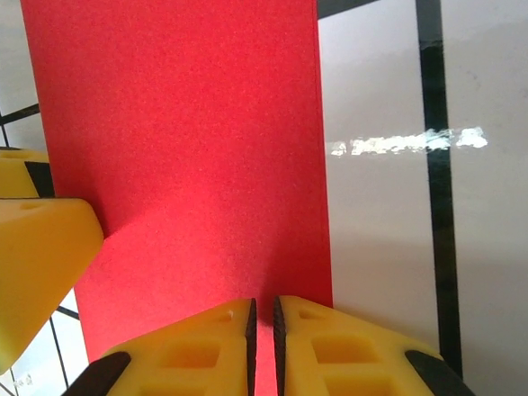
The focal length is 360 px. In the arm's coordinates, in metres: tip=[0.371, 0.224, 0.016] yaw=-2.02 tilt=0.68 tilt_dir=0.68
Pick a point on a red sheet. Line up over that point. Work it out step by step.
Red sheet: at (177, 74)
Going straight down, the gripper lands at: (267, 314)
Error right in the picture ≈ -0.022 m
Error up in the picture ≈ 0.062 m
Picture right, in the arm's axes = (cos(yaw), sin(yaw)) = (cos(-2.02), sin(-2.02)) = (-0.434, -0.901)
Picture up, in the arm's axes = (-sin(yaw), cos(yaw)) = (0.901, -0.434)
Move = error right × picture right + error up × picture up = -0.022 × (-0.434, -0.901) + 0.062 × (0.901, -0.434) = (0.065, -0.007) m
New position = tip + move = (0.371, 0.224) + (0.065, -0.007) = (0.436, 0.217) m
Distance to move = √(0.065² + (-0.007)²) = 0.065 m
Lined up already (within 0.02 m)? 0.065 ≥ 0.02, so no
